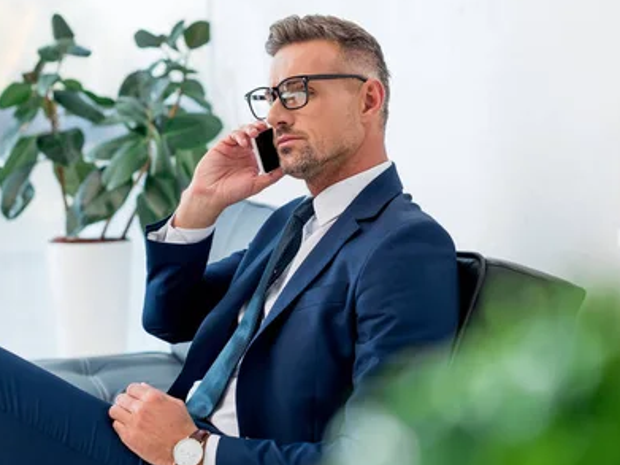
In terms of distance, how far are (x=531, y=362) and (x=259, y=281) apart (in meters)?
1.83

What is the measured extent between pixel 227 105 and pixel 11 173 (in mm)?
883

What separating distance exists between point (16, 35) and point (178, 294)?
9.14 feet

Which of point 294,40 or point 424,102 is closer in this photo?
point 294,40

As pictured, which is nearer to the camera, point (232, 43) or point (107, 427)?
point (107, 427)

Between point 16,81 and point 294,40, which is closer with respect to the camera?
point 294,40

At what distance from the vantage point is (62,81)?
4.11m

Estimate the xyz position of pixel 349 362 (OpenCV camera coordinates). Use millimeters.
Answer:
(58, 190, 1735)

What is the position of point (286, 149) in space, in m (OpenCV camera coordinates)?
(-0.04, -0.14, 2.01)

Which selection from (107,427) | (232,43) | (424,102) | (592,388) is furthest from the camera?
(232,43)

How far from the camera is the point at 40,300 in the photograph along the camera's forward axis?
475cm

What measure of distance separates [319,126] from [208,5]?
2921mm

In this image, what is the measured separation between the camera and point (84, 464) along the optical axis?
1.69 metres

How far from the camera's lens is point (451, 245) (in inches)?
69.4

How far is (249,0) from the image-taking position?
167 inches

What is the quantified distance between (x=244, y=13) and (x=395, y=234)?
272 centimetres

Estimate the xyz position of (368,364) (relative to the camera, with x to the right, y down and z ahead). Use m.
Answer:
(0.08, 0.18, 1.61)

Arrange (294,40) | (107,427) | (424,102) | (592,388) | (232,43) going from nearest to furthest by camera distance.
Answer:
(592,388), (107,427), (294,40), (424,102), (232,43)

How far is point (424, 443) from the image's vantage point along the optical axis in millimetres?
211

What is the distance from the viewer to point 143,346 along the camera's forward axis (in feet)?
15.5

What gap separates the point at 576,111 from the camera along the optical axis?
2098 millimetres

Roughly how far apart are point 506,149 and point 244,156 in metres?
0.54

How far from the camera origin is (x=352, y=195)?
1.96m
